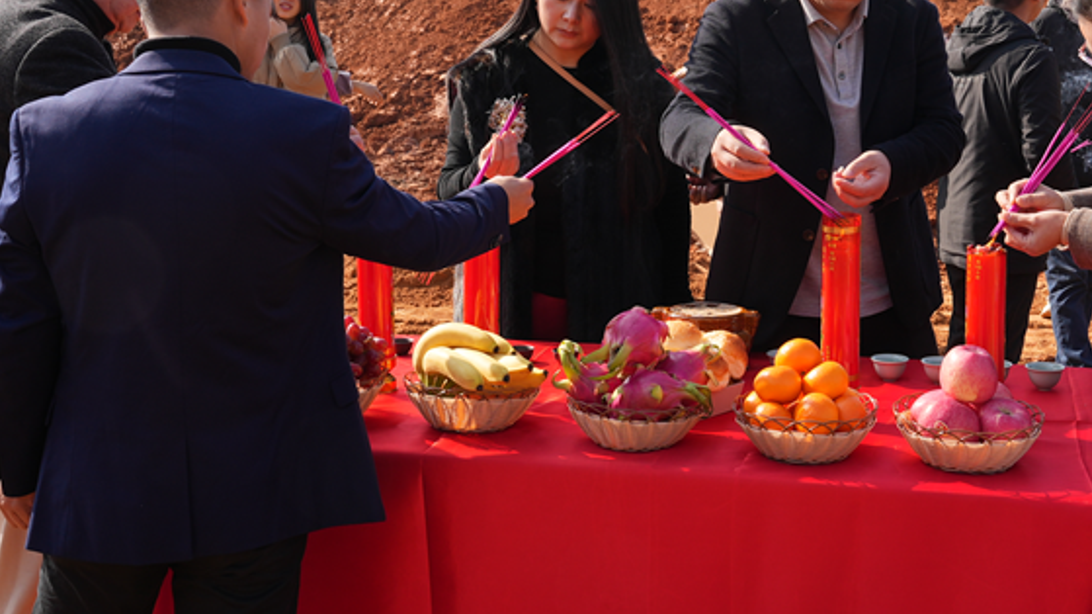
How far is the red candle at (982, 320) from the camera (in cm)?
214.3
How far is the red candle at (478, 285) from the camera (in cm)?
245.7
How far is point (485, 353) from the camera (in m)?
2.080
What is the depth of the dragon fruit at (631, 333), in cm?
194.1
